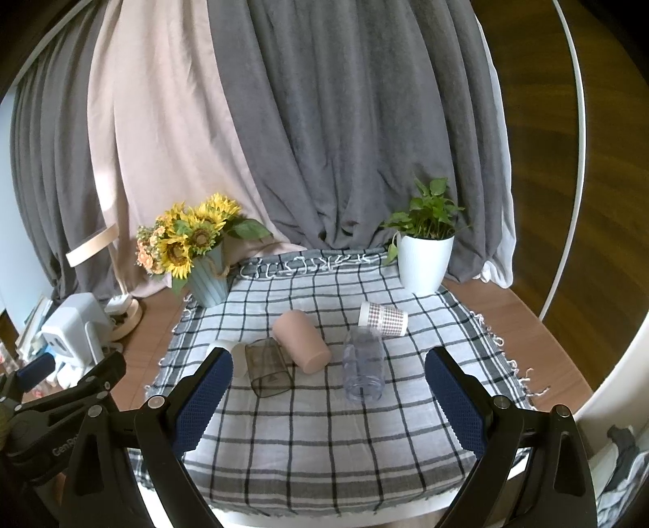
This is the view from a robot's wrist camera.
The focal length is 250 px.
(1) depth of the spot at (524, 211)
Use meters.
Solution: 0.467
(2) Give me the range from the camera to the spot at (479, 414). Use meters.
Solution: 0.060
(3) what depth is the spot at (477, 119) at
Use meters.
Solution: 0.422
(4) Which sits in front relative to the camera, the spot at (348, 174) or the spot at (502, 384)?
Solution: spot at (502, 384)
(5) The spot at (446, 223) — depth (meters)?
Solution: 0.520
(6) i need the depth for the spot at (263, 131)
Use meters.
Solution: 0.512
